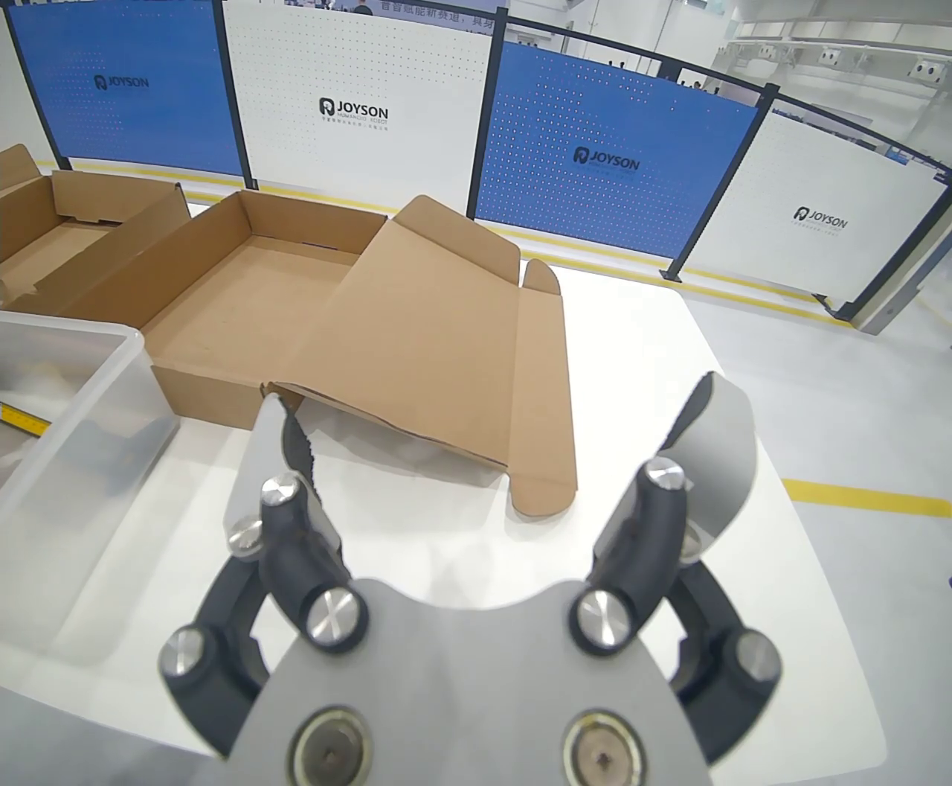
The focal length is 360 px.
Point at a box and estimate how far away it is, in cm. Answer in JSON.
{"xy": [407, 323], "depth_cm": 36.1}
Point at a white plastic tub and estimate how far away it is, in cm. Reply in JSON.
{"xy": [100, 402], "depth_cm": 21.7}
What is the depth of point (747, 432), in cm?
8.4
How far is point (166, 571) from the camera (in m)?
0.23
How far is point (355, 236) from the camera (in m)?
0.50
